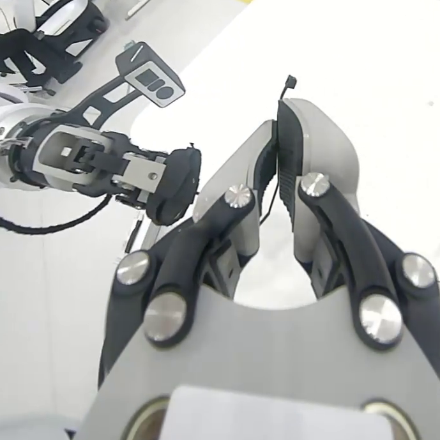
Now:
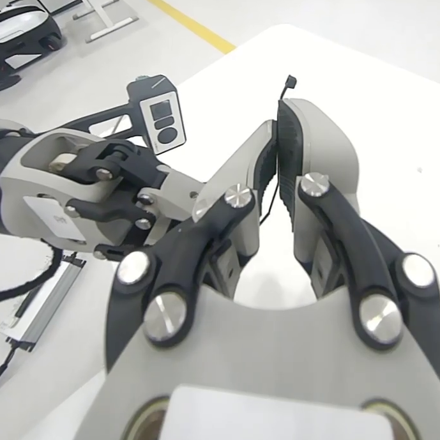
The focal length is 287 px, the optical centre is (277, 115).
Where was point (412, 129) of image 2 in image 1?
[424, 64]
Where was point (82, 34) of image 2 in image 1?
[120, 12]
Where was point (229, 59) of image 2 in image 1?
[245, 16]
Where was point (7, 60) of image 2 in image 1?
[68, 50]
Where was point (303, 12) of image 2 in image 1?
out of view
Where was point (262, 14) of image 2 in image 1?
out of view
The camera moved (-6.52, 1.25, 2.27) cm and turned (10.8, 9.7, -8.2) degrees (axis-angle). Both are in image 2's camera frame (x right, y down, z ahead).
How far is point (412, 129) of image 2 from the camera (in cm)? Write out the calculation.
Same point in image 1: (424, 64)
Lens distortion: small
Corrected for the turn = (424, 64) rotated by (-10.8, -9.7, 8.2) degrees = (368, 137)
Parallax in x = 368 - 412 = -44 px
Pixels from centre = 368 - 277 = 91 px
Depth = (focal length * move right - pixels from centre * move ahead) / parallax = (287 * (-6.52) - 91 * 2.27) / (-44) = (-1871.24 - 206.57) / (-44) = -2077.81 / (-44) = 47.2 cm
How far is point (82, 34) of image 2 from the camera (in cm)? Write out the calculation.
Same point in image 1: (120, 12)
Lens distortion: small
Corrected for the turn = (120, 12) rotated by (-10.8, -9.7, 8.2) degrees = (76, 37)
Parallax in x = 76 - 82 = -6 px, too small to triangulate
Depth ≈ 273.6 cm
